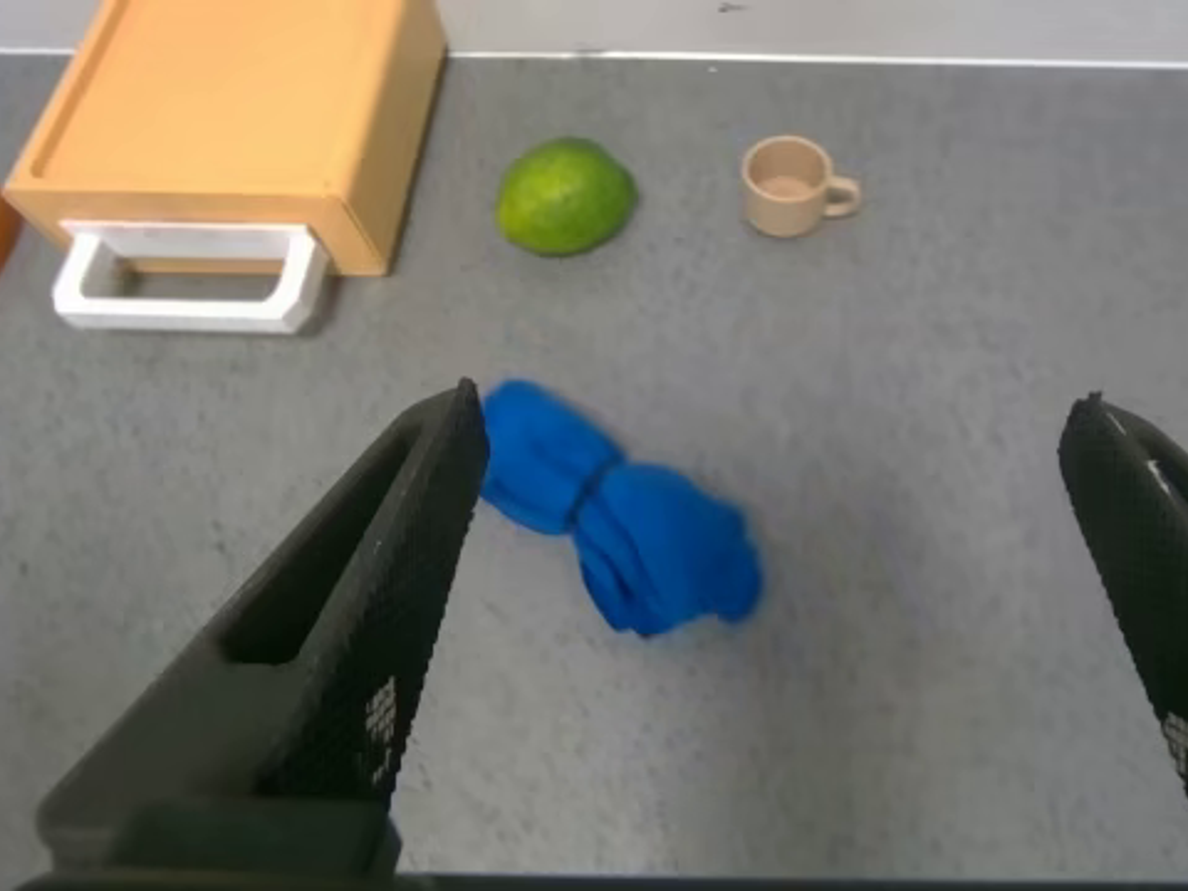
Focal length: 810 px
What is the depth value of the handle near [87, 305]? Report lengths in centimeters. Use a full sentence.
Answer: The distance between the lens and the handle near [87, 305] is 45.5 cm.
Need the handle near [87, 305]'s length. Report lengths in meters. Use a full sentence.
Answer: Along its longest axis, the handle near [87, 305] measures 0.151 m.
